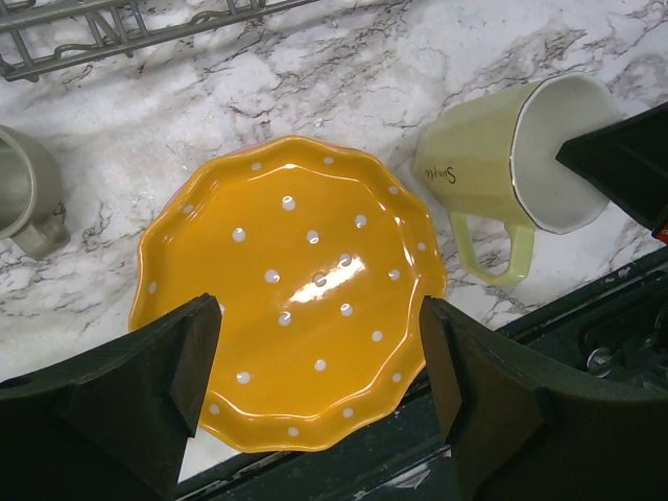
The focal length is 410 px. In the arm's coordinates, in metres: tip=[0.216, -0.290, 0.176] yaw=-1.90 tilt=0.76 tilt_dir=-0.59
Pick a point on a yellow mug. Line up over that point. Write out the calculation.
Yellow mug: at (485, 156)
Going straight down, the gripper lands at: (285, 260)
Error right in the image ≈ 0.102 m
Error up in the image ≈ 0.060 m
Image right, in the arm's axes = (cos(yaw), sin(yaw)) = (cos(-1.90), sin(-1.90)) = (-0.323, -0.946)
Image up, in the arm's axes = (-sin(yaw), cos(yaw)) = (0.946, -0.323)
Move = error right × image right + error up × image up = 0.102 × (-0.323, -0.946) + 0.060 × (0.946, -0.323) = (0.024, -0.116) m
New position = tip + move = (0.216, -0.290) + (0.024, -0.116) = (0.240, -0.406) m
Distance to move = √(0.024² + (-0.116)²) = 0.118 m
Already lined up (within 0.02 m)? 0.118 ≥ 0.02, so no
